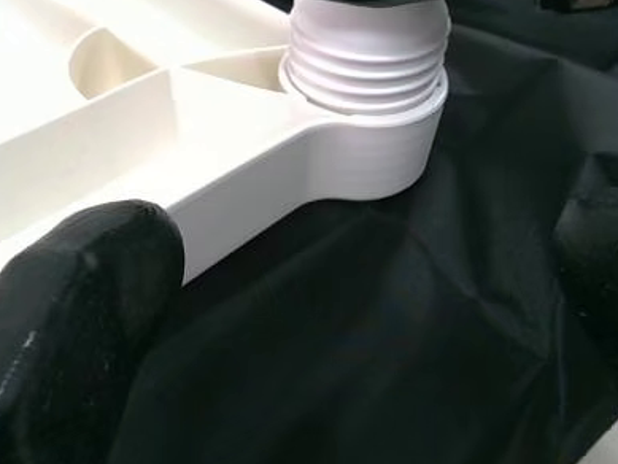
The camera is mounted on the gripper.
Operator: Could you estimate how far point x=312, y=92 is from the camera? No need to be exact. Tell me briefly.
Robot: Somewhere near 19 cm.
Operator: Is point x=534, y=94 more distant from the camera than 60 cm?
Robot: No.
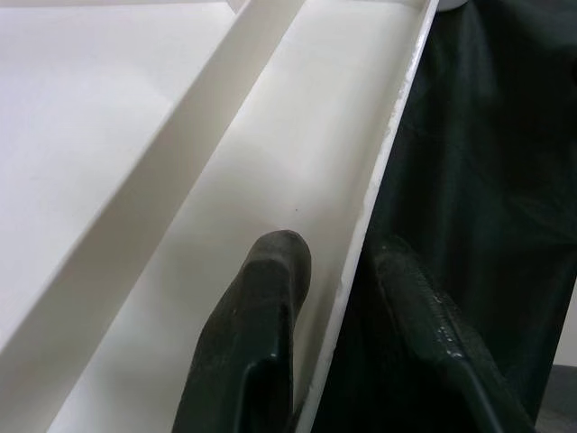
Operator: Could you estimate how far point x=141, y=263 is from the camera? No need to be exact. Tell me briefly.
Robot: Somewhere near 12 cm.
Operator: Is point x=106, y=382 more distant from the camera than 17 cm?
Robot: No.
